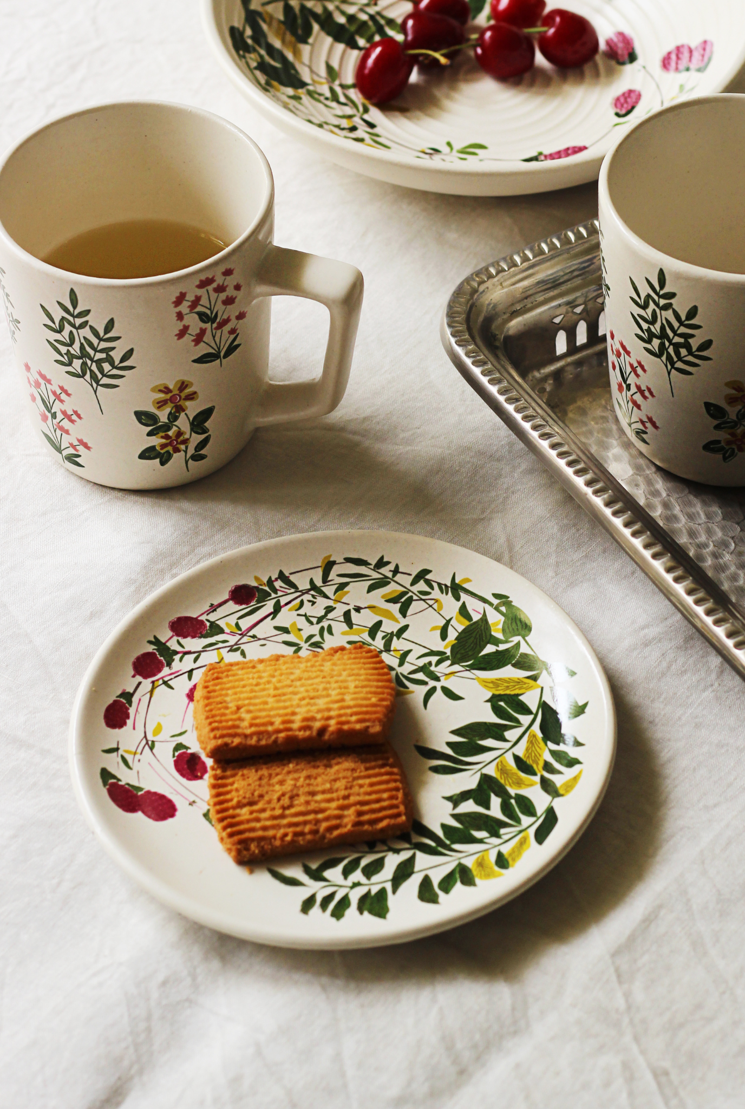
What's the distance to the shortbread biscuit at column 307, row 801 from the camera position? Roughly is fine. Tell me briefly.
Looks like 0.44 m.
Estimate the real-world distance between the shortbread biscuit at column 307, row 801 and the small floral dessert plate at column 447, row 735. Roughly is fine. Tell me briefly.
Looks like 0.05 m.
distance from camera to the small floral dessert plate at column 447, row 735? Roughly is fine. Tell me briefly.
Roughly 0.46 m from the viewpoint.
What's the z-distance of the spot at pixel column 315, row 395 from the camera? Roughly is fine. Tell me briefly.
0.54 m or so.
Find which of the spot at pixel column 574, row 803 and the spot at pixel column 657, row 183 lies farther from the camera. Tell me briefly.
Farther: the spot at pixel column 657, row 183
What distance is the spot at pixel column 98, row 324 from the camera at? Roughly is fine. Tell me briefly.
Close to 0.48 m.
